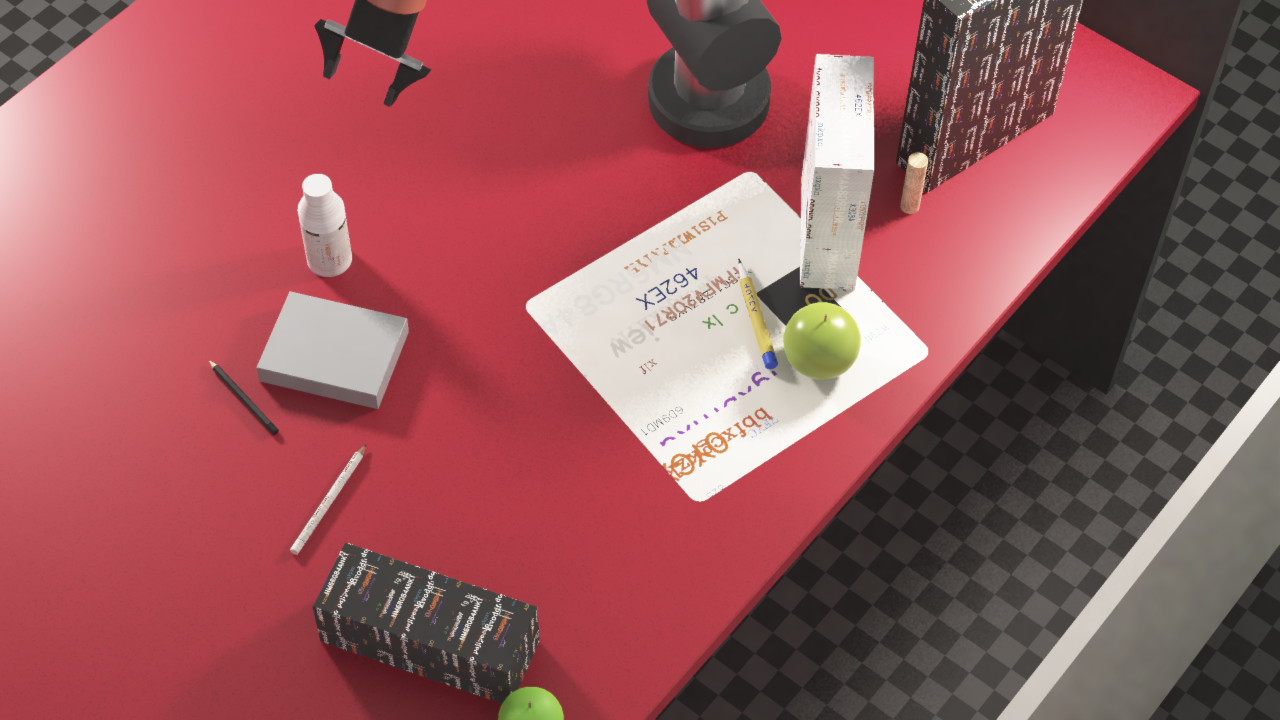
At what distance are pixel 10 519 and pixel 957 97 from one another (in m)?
1.065

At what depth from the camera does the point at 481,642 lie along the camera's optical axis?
82.50 inches

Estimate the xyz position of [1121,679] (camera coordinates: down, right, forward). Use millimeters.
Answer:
(327, 493, 2303)

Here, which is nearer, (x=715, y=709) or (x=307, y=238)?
(x=307, y=238)

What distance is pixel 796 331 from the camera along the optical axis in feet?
7.568

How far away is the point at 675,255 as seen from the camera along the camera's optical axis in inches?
95.98

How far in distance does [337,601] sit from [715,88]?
717 millimetres

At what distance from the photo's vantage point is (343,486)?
227.1cm

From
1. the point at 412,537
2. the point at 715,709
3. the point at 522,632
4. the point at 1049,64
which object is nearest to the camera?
the point at 522,632

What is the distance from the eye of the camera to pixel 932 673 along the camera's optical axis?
2.856 metres

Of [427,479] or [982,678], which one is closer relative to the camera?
[427,479]

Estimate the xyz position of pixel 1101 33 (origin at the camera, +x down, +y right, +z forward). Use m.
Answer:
(-0.380, 0.538, 2.622)

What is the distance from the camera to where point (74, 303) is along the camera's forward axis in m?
2.392

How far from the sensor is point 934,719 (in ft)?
9.255

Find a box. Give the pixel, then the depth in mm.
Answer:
(426,623), 2106 mm

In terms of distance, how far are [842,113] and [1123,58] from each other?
0.487 meters

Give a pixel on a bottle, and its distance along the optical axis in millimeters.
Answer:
(324, 227), 2344 millimeters

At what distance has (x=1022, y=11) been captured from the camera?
7.642 feet

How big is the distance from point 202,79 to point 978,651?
1201 mm
